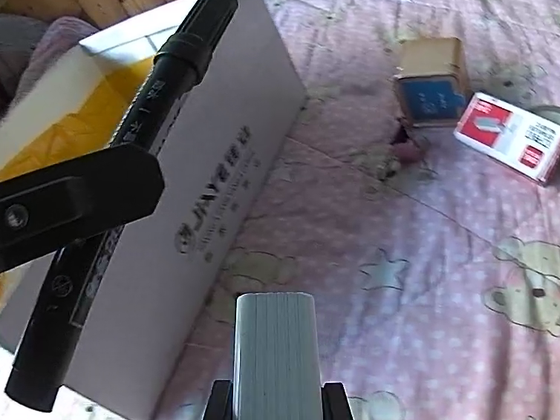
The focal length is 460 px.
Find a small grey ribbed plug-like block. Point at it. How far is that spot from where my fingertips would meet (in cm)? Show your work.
Where the fingertips would meet: pixel (280, 402), depth ≈ 12.9 cm
Small grey ribbed plug-like block: pixel (278, 375), depth ≈ 10.7 cm
Forward = object depth - fingertip depth = 10.7 - 12.9 = -2.2 cm
Right of the fingertips ≈ -0.1 cm
Down from the fingertips ≈ -1.3 cm
Distance = sqrt(forward^2 + right^2 + down^2) = sqrt((-2.2)^2 + (-0.1)^2 + (-1.3)^2) = 2.6 cm
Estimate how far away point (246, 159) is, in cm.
31.1
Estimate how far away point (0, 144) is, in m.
0.349
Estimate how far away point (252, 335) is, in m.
0.113
